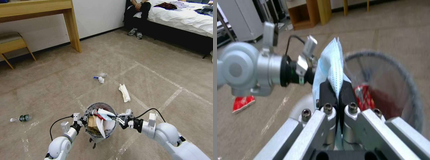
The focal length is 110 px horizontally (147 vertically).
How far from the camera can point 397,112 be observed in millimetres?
231

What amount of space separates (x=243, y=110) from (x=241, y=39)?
1.916m

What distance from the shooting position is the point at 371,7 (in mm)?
1596

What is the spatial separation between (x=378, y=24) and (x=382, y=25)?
4.8 centimetres

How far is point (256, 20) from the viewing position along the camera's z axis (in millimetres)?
2139

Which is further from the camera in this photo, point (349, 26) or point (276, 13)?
point (276, 13)

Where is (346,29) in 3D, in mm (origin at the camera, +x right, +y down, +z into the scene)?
(285, -470, 1333)

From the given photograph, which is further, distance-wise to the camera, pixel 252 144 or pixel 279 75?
pixel 252 144

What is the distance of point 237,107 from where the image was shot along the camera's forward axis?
0.853 meters

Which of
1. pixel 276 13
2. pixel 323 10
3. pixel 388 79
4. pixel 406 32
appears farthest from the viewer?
pixel 276 13

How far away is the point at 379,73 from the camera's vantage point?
25.0 cm

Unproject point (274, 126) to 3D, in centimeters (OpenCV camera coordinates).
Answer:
(-30.6, 21.5, 67.1)

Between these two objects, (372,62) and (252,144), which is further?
(252,144)

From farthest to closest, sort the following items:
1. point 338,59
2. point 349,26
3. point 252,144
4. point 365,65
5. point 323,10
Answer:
point 323,10
point 349,26
point 252,144
point 365,65
point 338,59

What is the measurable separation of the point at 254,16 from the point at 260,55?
2361 millimetres

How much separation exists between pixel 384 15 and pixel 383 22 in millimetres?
189

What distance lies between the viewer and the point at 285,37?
1784 mm

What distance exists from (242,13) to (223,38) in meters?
1.583

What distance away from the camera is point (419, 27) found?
93.6cm

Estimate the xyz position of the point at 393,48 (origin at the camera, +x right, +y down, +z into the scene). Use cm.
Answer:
(54.9, -18.6, 84.8)

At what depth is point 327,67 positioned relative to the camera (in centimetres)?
12.7

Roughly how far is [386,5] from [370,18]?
35.1 cm

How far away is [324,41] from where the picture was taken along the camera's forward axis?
1.280 metres
